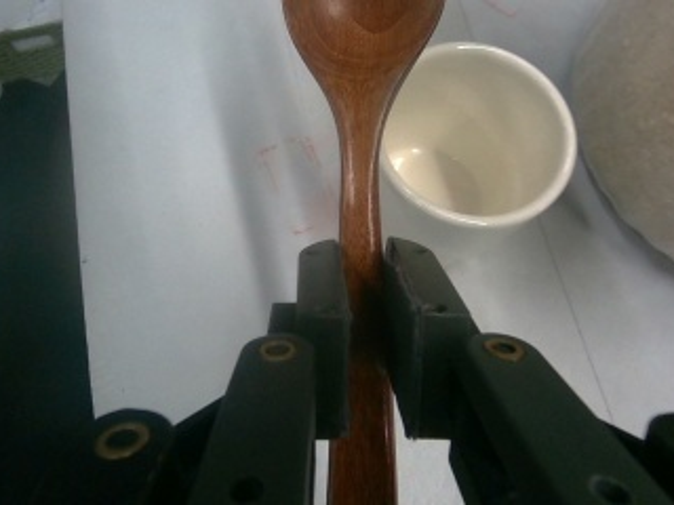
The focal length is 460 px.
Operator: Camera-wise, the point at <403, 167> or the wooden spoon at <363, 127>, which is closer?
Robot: the wooden spoon at <363, 127>
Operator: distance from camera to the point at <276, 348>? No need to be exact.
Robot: ~7 centimeters
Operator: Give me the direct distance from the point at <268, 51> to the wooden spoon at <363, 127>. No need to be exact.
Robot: ~15 centimeters
